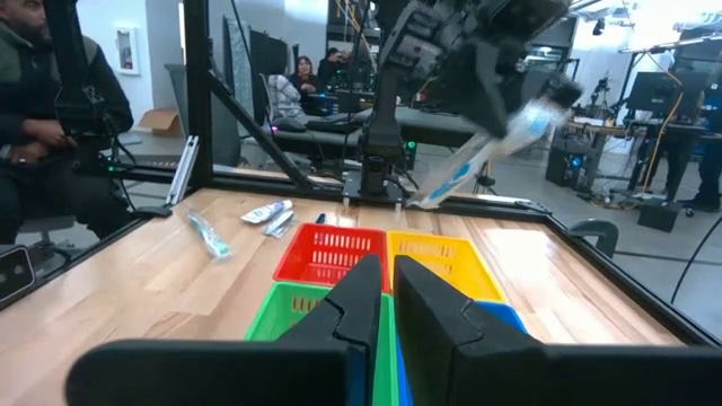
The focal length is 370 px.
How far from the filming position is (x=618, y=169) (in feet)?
13.341

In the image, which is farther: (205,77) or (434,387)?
(205,77)

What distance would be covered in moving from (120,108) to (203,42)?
10.74 inches

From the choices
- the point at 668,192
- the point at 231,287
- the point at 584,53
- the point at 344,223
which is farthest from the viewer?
the point at 584,53

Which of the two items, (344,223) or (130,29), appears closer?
(344,223)

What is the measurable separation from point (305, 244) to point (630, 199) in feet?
14.246

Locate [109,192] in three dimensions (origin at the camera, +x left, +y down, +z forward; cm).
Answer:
(57.2, -2.9, 83.3)

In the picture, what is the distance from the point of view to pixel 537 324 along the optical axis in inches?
16.68

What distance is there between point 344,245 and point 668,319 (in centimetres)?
40.8

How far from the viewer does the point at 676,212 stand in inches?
136.99

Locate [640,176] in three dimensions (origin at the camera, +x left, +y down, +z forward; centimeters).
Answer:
(-295.9, -30.2, 383.3)

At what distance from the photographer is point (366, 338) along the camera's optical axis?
60 millimetres

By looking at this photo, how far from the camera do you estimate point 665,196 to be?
365.5cm

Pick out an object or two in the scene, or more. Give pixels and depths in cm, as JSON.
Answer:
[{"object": "baskets", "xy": [442, 253], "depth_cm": 49.1}]

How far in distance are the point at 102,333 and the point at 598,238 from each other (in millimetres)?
766

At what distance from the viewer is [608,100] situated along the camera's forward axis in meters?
4.022

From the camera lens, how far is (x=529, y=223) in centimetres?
75.2

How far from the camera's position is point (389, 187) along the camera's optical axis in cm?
80.4
